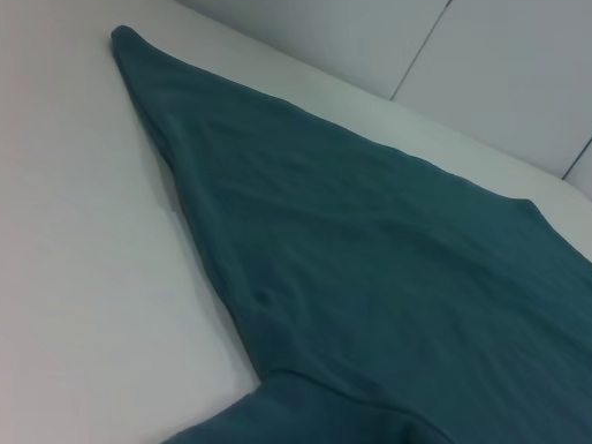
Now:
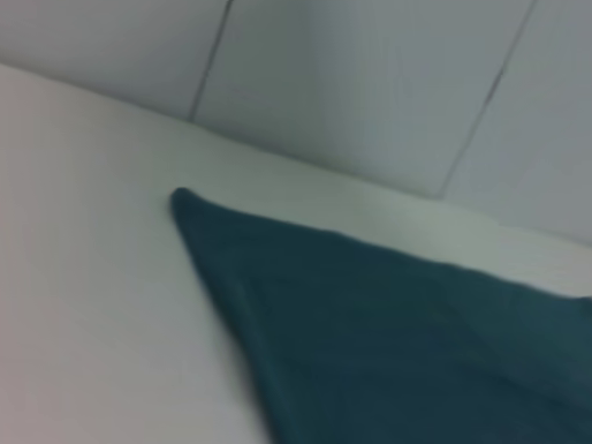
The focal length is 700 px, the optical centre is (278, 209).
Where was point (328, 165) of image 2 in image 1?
[284, 49]
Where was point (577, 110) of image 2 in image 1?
[539, 23]
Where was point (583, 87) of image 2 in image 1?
[548, 0]
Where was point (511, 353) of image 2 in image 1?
[442, 227]
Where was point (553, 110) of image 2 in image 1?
[515, 20]
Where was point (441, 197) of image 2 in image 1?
[394, 98]
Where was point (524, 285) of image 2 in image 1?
[463, 180]
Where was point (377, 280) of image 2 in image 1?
[318, 147]
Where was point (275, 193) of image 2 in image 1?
[225, 59]
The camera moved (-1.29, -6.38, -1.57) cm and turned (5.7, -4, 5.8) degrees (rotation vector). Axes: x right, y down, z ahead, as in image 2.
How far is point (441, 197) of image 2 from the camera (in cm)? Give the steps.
Match in image 1: (394, 98)
Lens distortion: small
Corrected for the turn = (394, 98) rotated by (-5.7, 4, -5.8) degrees = (435, 154)
Shift in y = 154 − 197 = -43 px
Pixels from centre = 154 − 209 = -55 px
Depth = (focal length × move down − pixels from centre × move ahead) / shift = (700 × (-6.38) − (-55) × (-1.57)) / (-43) = (-4466 − 86.35) / (-43) = -4552.35 / (-43) = 105.9 cm
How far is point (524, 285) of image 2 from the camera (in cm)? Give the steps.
Match in image 1: (463, 180)
Lens distortion: small
Corrected for the turn = (463, 180) rotated by (-5.7, 4, -5.8) degrees = (516, 228)
Shift in y = 228 − 285 = -57 px
Pixels from centre = 228 − 209 = 19 px
Depth = (focal length × move down − pixels from centre × move ahead) / shift = (700 × (-6.38) − 19 × (-1.57)) / (-57) = (-4466 − (-29.83)) / (-57) = -4436.17 / (-57) = 77.8 cm
